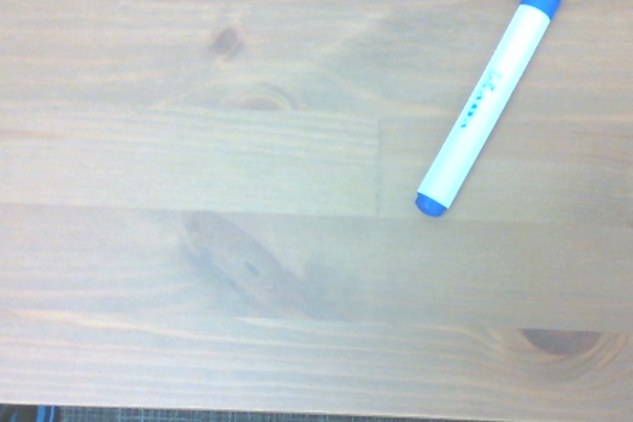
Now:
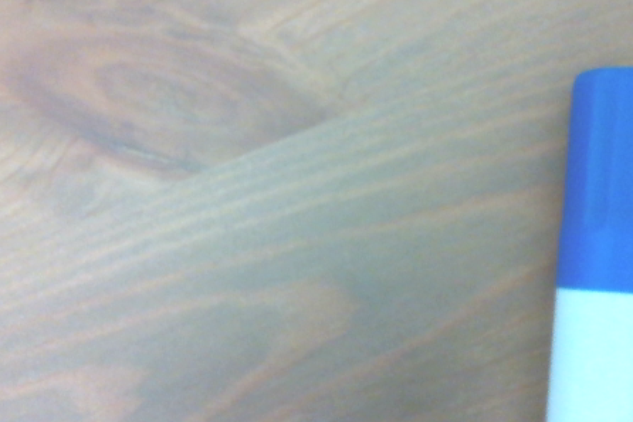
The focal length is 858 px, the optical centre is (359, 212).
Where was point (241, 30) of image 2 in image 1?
out of view
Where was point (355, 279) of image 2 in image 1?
out of view
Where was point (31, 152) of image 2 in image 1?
out of view
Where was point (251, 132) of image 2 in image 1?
out of view
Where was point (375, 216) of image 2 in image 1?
out of view
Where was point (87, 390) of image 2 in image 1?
out of view
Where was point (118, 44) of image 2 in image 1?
out of view
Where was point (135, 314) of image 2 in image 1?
out of view
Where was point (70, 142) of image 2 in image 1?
out of view
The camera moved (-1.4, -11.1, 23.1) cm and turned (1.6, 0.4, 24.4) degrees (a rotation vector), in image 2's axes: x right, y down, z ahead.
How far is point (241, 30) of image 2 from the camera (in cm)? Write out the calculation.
Same point in image 1: out of view, so can't triangulate
Depth: about 15.1 cm
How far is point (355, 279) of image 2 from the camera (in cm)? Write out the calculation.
Same point in image 1: out of view, so can't triangulate
Depth: about 14.9 cm
